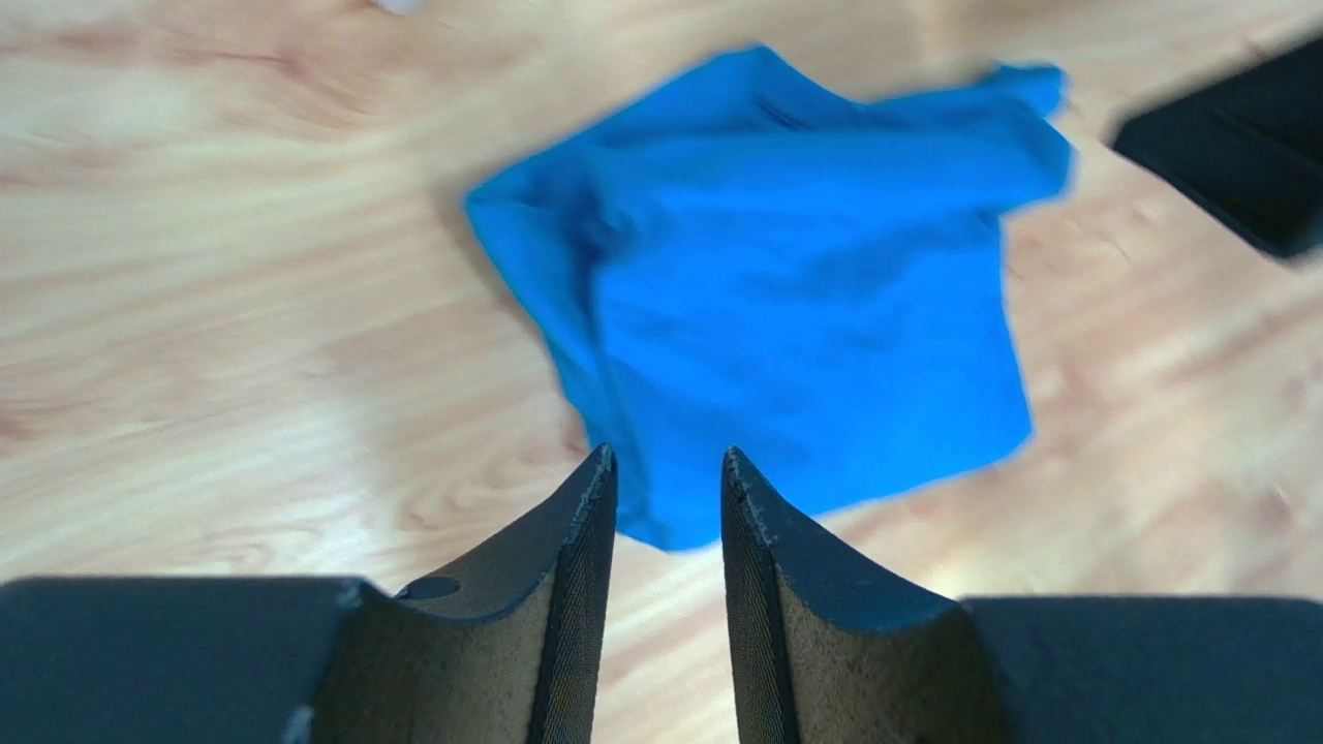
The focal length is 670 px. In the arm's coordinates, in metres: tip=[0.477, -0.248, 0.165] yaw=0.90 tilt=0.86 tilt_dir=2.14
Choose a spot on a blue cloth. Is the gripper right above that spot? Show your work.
Blue cloth: at (741, 244)
Spot straight below the gripper: (546, 395)
Offset right in the picture ≈ 0.076 m
Offset up in the picture ≈ 0.065 m
Picture right, in the arm's axes = (cos(yaw), sin(yaw)) = (cos(0.90), sin(0.90)) = (0.622, 0.783)
Picture up, in the arm's axes = (-sin(yaw), cos(yaw)) = (-0.783, 0.622)
Move = offset right × picture right + offset up × picture up = 0.076 × (0.622, 0.783) + 0.065 × (-0.783, 0.622) = (-0.004, 0.100) m
Target = tip + move = (0.477, -0.248) + (-0.004, 0.100) = (0.473, -0.148) m
Distance to move = √((-0.004)² + 0.100²) = 0.100 m
Lined up (within 0.02 m)? 0.100 ≥ 0.02, so no
